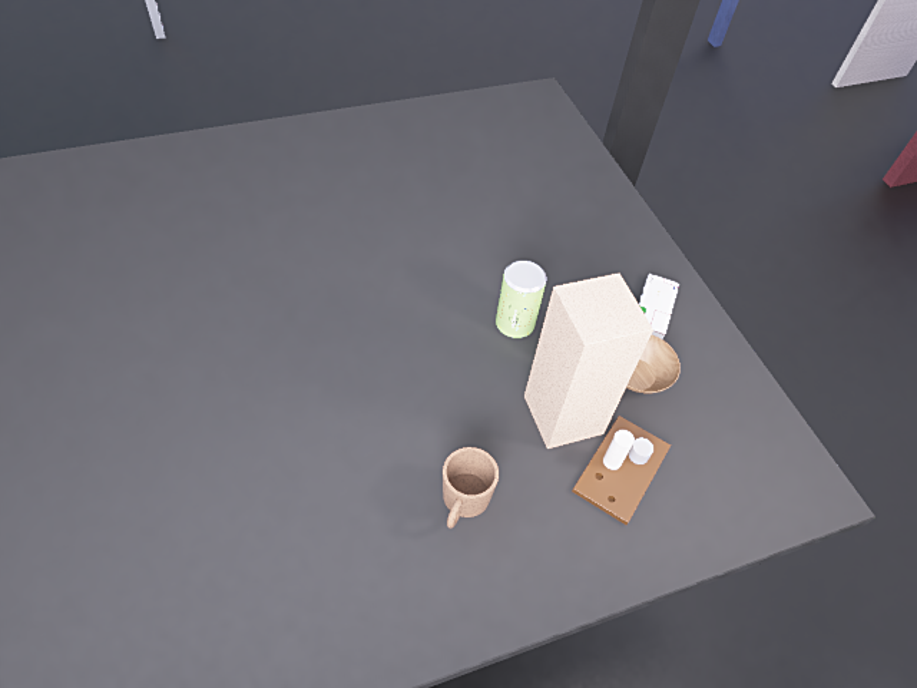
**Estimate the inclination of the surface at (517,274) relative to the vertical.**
About 90°.

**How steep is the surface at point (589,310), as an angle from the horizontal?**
About 0°.

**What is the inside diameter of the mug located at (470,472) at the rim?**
About 6 centimetres.

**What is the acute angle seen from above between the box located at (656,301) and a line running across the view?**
About 68°.

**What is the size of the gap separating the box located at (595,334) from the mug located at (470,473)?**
About 11 centimetres.

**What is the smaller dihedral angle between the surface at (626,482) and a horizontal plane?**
About 0°.

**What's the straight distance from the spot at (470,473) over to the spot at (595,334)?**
About 29 centimetres.

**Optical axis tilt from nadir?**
About 37°.

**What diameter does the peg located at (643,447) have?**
About 3 centimetres.

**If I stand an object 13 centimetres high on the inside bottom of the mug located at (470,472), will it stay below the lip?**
No.

